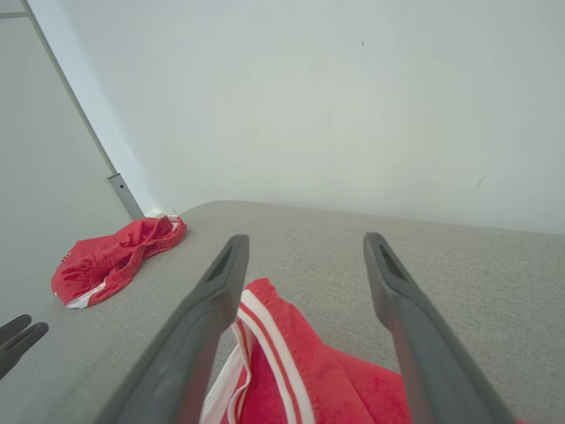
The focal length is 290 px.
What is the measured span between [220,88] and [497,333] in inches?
28.91

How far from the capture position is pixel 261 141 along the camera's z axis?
731mm

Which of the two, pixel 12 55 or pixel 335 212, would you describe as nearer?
pixel 335 212

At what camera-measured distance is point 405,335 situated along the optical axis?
0.067 m

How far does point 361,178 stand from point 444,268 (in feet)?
1.093

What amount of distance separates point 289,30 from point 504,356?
0.611 metres

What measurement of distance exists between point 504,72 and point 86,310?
0.701 meters

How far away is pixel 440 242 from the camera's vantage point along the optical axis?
0.345m

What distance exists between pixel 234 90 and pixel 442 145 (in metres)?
0.483

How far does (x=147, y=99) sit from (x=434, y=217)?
878 millimetres

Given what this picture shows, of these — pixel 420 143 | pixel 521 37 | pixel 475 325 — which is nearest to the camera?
pixel 475 325

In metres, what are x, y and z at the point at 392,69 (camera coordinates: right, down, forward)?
(0.185, -0.240, 0.482)

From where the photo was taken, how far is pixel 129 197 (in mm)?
1217

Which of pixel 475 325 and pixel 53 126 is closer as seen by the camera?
pixel 475 325

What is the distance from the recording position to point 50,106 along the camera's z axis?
1033mm

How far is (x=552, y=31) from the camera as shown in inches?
13.29

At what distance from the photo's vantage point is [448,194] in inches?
19.85

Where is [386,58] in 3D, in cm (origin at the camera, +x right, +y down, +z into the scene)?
(17.5, -25.6, 48.0)

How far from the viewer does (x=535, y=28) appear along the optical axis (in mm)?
348

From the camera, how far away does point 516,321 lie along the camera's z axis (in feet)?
0.708

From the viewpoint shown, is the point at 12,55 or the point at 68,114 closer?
the point at 12,55

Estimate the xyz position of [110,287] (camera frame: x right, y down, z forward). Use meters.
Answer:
(-0.254, 0.112, 0.450)

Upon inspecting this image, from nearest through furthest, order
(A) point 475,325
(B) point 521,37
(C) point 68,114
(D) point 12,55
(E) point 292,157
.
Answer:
(A) point 475,325
(B) point 521,37
(E) point 292,157
(D) point 12,55
(C) point 68,114
